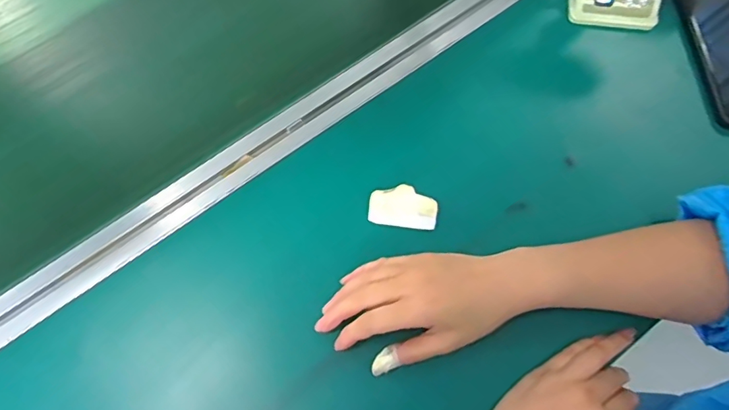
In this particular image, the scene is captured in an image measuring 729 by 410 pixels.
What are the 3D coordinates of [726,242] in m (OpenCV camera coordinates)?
(0.245, 0.025, 0.335)

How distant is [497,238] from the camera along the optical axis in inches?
25.10

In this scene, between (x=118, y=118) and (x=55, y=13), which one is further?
(x=118, y=118)

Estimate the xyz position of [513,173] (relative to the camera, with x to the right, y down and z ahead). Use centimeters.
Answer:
(17.9, -3.8, 59.6)

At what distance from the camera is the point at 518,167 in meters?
0.589

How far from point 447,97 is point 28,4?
0.933 m

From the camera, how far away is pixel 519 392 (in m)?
0.347

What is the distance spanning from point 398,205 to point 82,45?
0.972 metres

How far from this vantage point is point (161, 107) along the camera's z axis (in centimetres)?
119.2

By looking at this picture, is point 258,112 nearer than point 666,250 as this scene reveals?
No

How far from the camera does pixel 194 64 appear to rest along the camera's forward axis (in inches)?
44.90

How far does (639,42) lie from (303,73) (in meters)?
0.784

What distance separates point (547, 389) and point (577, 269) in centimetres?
9.0

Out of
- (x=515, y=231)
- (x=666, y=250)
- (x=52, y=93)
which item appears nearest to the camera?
(x=666, y=250)

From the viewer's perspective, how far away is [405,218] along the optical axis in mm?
421

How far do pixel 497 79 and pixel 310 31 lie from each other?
0.630m

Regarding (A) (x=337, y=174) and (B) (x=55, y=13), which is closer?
(A) (x=337, y=174)

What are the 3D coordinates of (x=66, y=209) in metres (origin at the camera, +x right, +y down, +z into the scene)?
(-0.692, 0.011, 1.151)

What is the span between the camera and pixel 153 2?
1.059m

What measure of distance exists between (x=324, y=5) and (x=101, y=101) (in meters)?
0.574

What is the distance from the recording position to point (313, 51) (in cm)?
110.0

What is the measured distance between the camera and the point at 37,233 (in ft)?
3.749

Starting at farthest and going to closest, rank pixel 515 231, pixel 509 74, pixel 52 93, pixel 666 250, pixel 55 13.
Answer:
pixel 52 93 → pixel 55 13 → pixel 515 231 → pixel 509 74 → pixel 666 250
